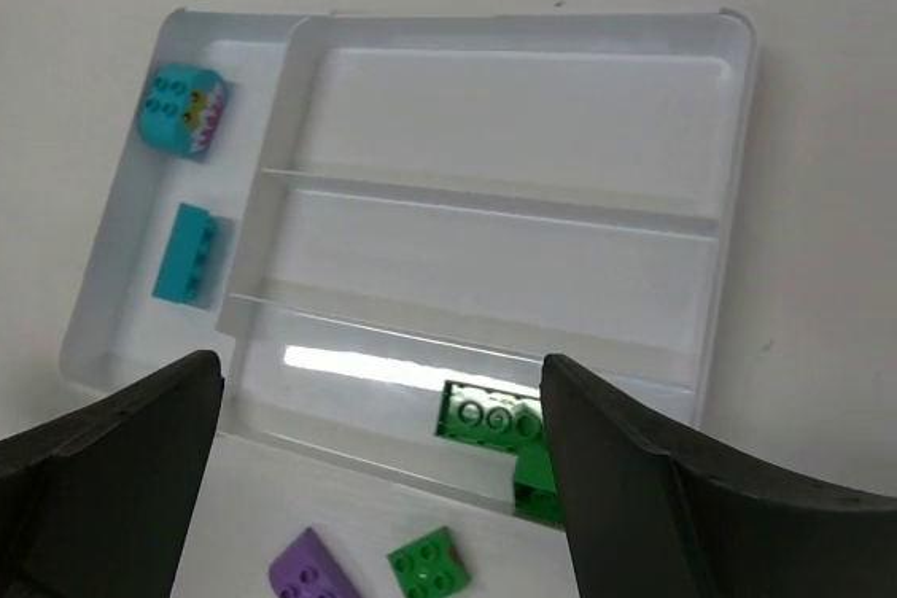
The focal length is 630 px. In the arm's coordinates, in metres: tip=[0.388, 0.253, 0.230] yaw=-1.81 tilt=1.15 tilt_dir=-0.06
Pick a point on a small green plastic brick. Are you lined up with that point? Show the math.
Small green plastic brick: at (428, 570)
Going straight down, the gripper lands at: (528, 409)
Offset right in the picture ≈ -0.053 m
Offset up in the picture ≈ -0.082 m
Picture right, in the arm's axes = (cos(yaw), sin(yaw)) = (cos(-1.81), sin(-1.81)) = (-0.237, -0.972)
Picture up, in the arm's axes = (-sin(yaw), cos(yaw)) = (0.972, -0.237)
Move = offset right × picture right + offset up × picture up = -0.053 × (-0.237, -0.972) + (-0.082) × (0.972, -0.237) = (-0.067, 0.071) m
Goal = tip + move = (0.388, 0.253) + (-0.067, 0.071) = (0.321, 0.324) m
Length of the move = √((-0.067)² + 0.071²) = 0.098 m
Lined up (within 0.02 m)? 0.098 ≥ 0.02, so no
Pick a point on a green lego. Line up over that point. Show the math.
Green lego: at (538, 503)
Going straight down, the gripper lands at: (528, 409)
Offset right in the picture ≈ 0.005 m
Offset up in the picture ≈ -0.046 m
Picture right, in the arm's axes = (cos(yaw), sin(yaw)) = (cos(-1.81), sin(-1.81)) = (-0.237, -0.972)
Picture up, in the arm's axes = (-sin(yaw), cos(yaw)) = (0.972, -0.237)
Move = offset right × picture right + offset up × picture up = 0.005 × (-0.237, -0.972) + (-0.046) × (0.972, -0.237) = (-0.046, 0.006) m
Goal = tip + move = (0.388, 0.253) + (-0.046, 0.006) = (0.342, 0.259) m
Length of the move = √((-0.046)² + 0.006²) = 0.046 m
Lined up before moving (within 0.02 m)? 0.046 ≥ 0.02, so no
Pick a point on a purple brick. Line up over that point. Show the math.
Purple brick: at (318, 595)
Going straight down, the gripper lands at: (528, 409)
Offset right in the picture ≈ -0.114 m
Offset up in the picture ≈ -0.098 m
Picture right, in the arm's axes = (cos(yaw), sin(yaw)) = (cos(-1.81), sin(-1.81)) = (-0.237, -0.972)
Picture up, in the arm's axes = (-sin(yaw), cos(yaw)) = (0.972, -0.237)
Move = offset right × picture right + offset up × picture up = -0.114 × (-0.237, -0.972) + (-0.098) × (0.972, -0.237) = (-0.068, 0.134) m
Goal = tip + move = (0.388, 0.253) + (-0.068, 0.134) = (0.320, 0.387) m
Length of the move = √((-0.068)² + 0.134²) = 0.150 m
Lined up before moving (within 0.02 m)? 0.150 ≥ 0.02, so no
